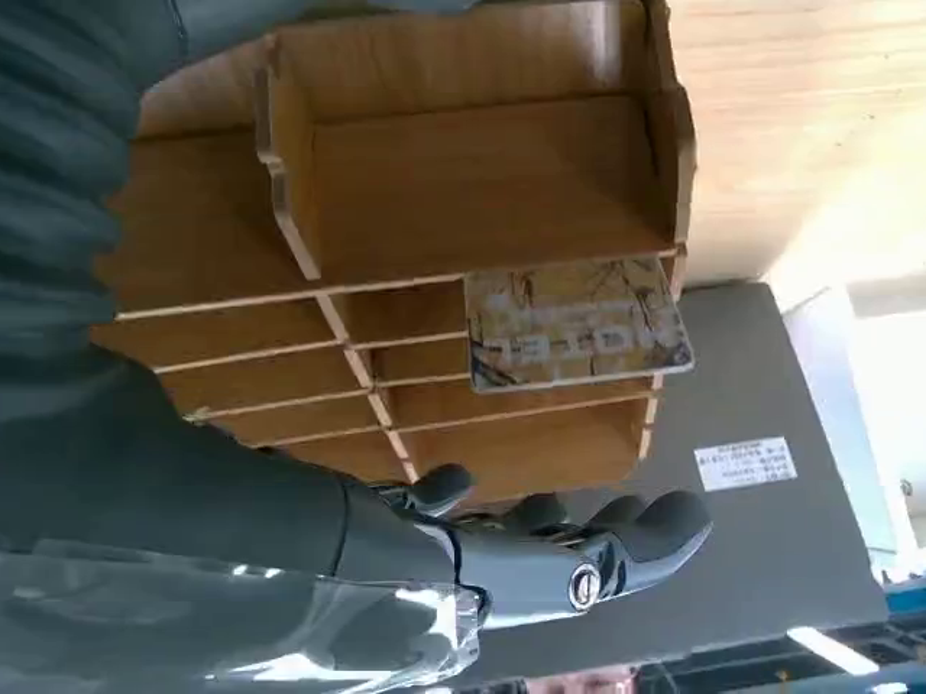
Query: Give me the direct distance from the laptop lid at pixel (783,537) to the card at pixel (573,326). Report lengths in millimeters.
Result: 304 mm
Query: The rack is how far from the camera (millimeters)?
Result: 165 mm
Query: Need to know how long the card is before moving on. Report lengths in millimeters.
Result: 52 mm
